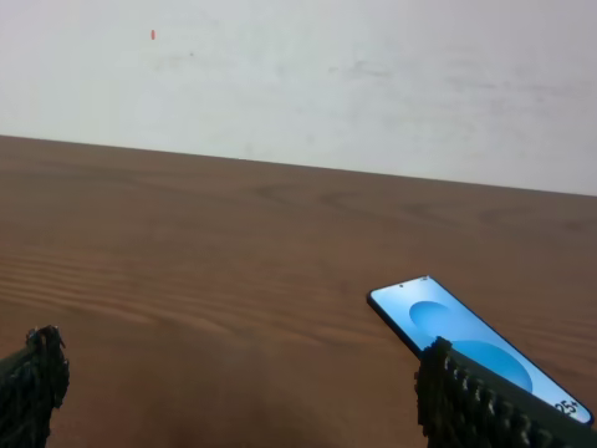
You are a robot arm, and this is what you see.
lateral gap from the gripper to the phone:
Right by 15 cm
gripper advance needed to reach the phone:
21 cm
